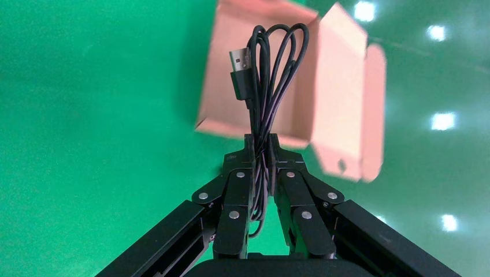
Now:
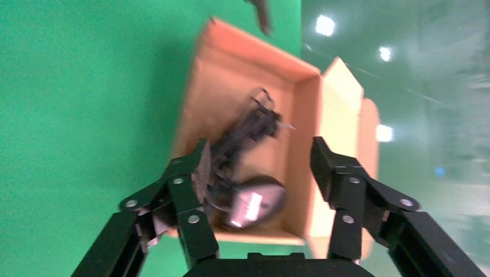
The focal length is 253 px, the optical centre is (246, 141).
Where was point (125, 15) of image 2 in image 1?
out of view
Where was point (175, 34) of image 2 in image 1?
out of view
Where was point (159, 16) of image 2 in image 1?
out of view
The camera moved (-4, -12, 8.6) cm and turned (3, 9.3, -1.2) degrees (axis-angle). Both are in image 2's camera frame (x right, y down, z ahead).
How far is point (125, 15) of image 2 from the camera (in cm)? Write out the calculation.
Same point in image 1: out of view, so can't triangulate
Depth by eye: about 27.6 cm
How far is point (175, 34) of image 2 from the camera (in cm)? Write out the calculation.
Same point in image 1: out of view, so can't triangulate
Depth by eye: about 30.2 cm
